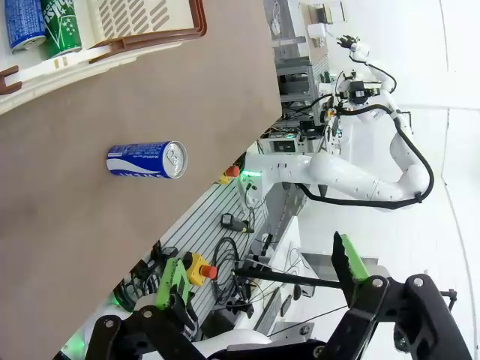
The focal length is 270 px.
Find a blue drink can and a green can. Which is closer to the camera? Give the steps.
Blue drink can: pixel (152, 159), depth ≈ 35.1 cm
Green can: pixel (64, 40), depth ≈ 26.3 cm
Depths: 26.3 < 35.1
Closer: green can
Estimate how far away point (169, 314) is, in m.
0.101
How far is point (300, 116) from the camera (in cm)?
283.3
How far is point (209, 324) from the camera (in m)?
0.898
